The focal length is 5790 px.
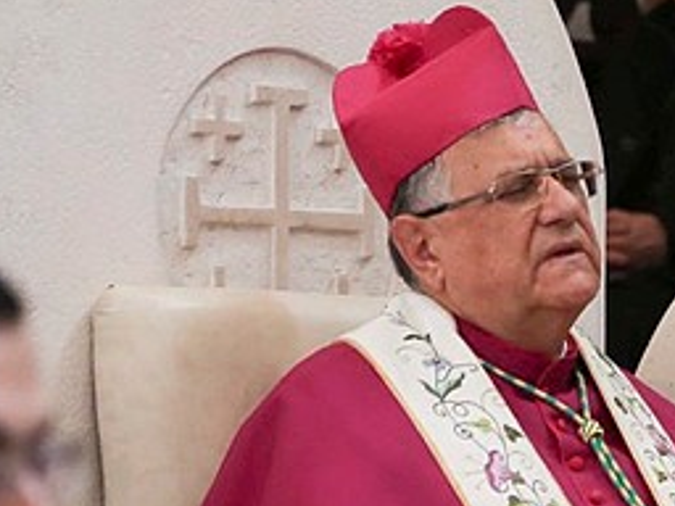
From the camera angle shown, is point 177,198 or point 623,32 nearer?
point 177,198

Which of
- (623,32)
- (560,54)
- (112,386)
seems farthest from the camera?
(623,32)

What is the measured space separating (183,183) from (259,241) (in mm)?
302

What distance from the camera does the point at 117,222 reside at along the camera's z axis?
8092mm

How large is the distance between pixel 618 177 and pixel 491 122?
19.8 feet

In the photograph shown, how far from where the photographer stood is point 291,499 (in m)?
7.57

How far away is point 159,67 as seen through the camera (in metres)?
8.24

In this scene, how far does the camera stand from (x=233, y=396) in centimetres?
814

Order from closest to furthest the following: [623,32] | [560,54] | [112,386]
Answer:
[112,386] → [560,54] → [623,32]

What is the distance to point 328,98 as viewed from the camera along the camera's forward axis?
8811 millimetres

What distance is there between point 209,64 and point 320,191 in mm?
501

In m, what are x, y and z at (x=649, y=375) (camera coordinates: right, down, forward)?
(0.54, 0.21, 10.02)

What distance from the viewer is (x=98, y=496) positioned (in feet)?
26.5

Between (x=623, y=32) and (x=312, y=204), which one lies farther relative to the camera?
(x=623, y=32)

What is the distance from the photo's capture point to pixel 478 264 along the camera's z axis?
807 cm

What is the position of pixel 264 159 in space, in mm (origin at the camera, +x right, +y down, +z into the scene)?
(-108, -139, 8591)

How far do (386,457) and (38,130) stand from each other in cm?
65

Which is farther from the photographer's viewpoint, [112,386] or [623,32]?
[623,32]

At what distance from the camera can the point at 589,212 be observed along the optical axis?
862cm

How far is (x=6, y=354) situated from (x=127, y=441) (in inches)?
231

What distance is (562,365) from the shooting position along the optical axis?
8292 millimetres

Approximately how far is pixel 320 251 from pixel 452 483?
3.53 feet

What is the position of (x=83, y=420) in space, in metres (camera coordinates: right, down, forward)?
(-0.35, 0.23, 7.98)
